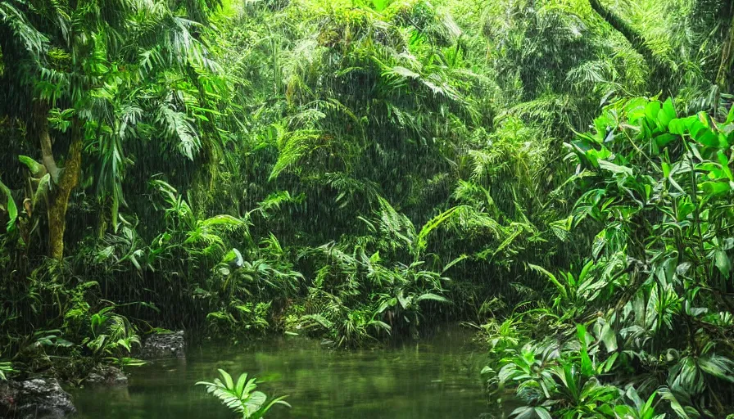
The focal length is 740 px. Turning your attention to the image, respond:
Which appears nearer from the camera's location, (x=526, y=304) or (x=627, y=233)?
(x=627, y=233)

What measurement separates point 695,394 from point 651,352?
0.45 meters

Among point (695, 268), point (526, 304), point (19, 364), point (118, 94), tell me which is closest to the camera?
point (695, 268)

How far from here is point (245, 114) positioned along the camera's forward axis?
1178cm

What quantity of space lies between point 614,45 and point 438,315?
5.18 metres

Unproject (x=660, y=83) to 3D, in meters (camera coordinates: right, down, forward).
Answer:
(4.15, -1.79, 10.48)

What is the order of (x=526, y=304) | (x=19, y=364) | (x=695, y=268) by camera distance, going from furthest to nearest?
(x=526, y=304)
(x=19, y=364)
(x=695, y=268)

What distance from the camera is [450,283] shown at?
10633mm

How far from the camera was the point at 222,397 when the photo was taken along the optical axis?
470cm

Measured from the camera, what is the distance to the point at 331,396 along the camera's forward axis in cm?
604

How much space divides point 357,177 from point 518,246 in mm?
2701

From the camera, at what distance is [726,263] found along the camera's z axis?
433 centimetres

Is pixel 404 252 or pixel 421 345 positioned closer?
pixel 421 345

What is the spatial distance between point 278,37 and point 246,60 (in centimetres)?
75

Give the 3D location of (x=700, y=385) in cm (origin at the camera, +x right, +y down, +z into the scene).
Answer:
(198, 104, 439)

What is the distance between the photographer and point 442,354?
8156 millimetres

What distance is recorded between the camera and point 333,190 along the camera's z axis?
1159cm

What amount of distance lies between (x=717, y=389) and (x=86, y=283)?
5.89m

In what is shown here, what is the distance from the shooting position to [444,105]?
11523mm

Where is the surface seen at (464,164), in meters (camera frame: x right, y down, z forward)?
(1.62, -0.74, 12.24)

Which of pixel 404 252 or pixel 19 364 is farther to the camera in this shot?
pixel 404 252

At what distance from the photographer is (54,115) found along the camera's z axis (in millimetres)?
7133

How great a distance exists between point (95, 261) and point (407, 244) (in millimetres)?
4384
